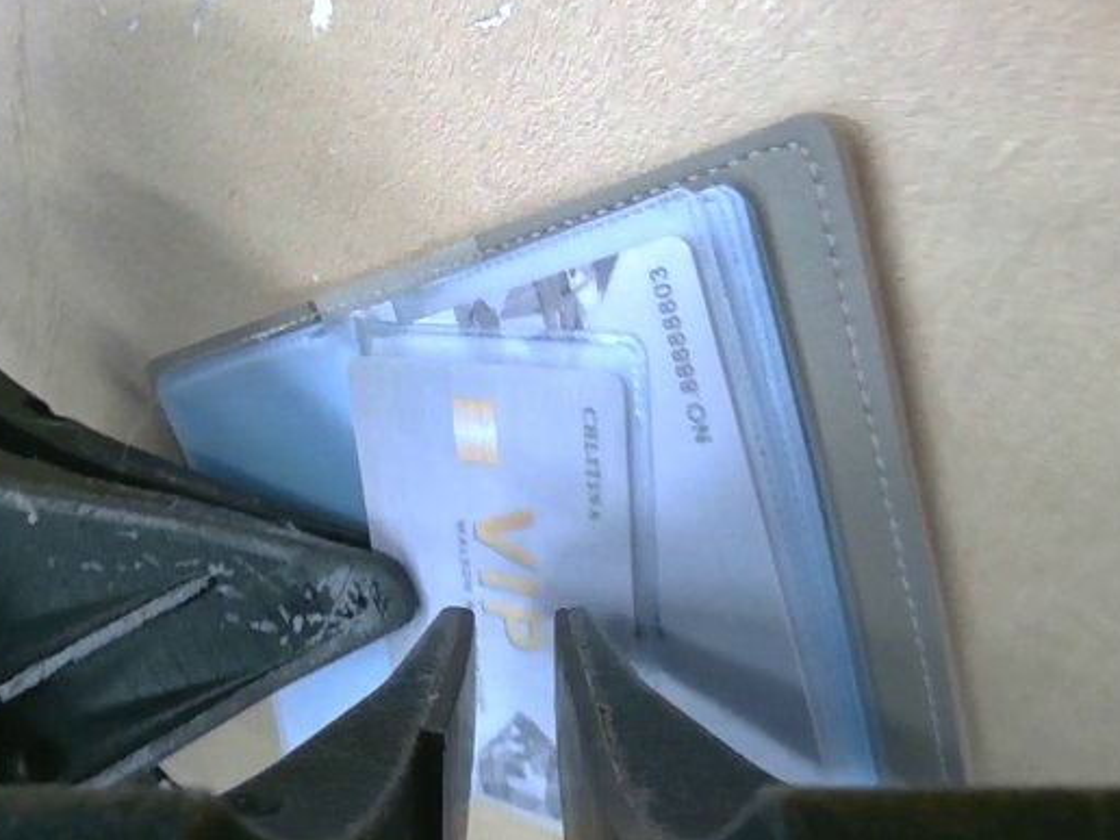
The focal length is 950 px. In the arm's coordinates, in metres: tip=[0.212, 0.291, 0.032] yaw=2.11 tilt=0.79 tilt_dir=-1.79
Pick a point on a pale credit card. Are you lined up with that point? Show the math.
Pale credit card: pixel (519, 502)
Spot straight below the gripper: (553, 598)
Gap right in the picture ≈ -0.007 m
Gap up in the picture ≈ 0.016 m
Picture right, in the arm's axes = (cos(yaw), sin(yaw)) = (cos(2.11), sin(2.11)) = (-0.513, 0.858)
Picture up, in the arm's axes = (-sin(yaw), cos(yaw)) = (-0.858, -0.513)
Move = gap right × picture right + gap up × picture up = -0.007 × (-0.513, 0.858) + 0.016 × (-0.858, -0.513) = (-0.010, -0.014) m
New position = tip + move = (0.212, 0.291) + (-0.010, -0.014) = (0.202, 0.277) m
Length of the move = √((-0.010)² + (-0.014)²) = 0.017 m
Lined up (within 0.02 m)? 0.017 < 0.02, so yes
